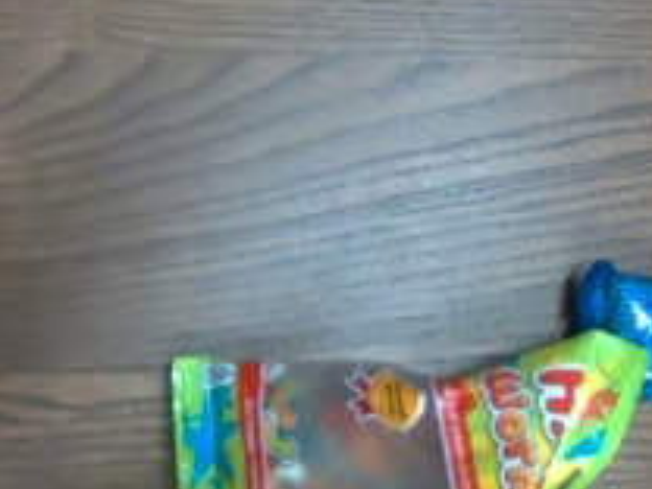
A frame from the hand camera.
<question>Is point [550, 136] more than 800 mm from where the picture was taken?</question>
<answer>No</answer>
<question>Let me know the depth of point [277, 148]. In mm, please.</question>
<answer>420 mm</answer>
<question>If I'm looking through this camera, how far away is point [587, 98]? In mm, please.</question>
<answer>437 mm</answer>
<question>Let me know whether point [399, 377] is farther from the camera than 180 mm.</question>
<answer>Yes</answer>
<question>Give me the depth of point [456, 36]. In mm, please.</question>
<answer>432 mm</answer>
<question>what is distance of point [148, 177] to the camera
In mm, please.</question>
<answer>414 mm</answer>
